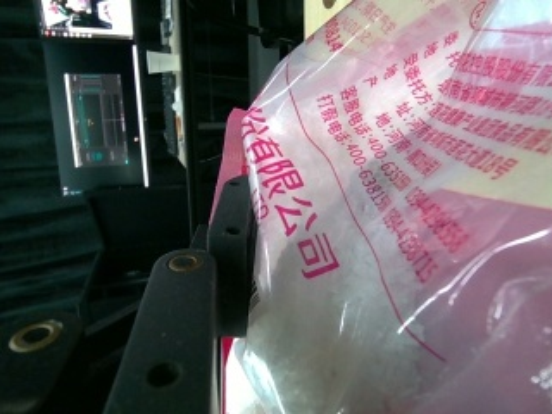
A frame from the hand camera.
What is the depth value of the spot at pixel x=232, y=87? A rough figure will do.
180 centimeters or so.
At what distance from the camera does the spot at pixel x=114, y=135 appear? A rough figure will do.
Roughly 156 centimeters.
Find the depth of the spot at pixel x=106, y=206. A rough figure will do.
That's 166 centimeters.
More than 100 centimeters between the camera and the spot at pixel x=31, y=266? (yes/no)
Yes
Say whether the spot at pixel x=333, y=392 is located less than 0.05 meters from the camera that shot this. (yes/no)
No
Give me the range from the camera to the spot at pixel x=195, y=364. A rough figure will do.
Its depth is about 5 centimeters.
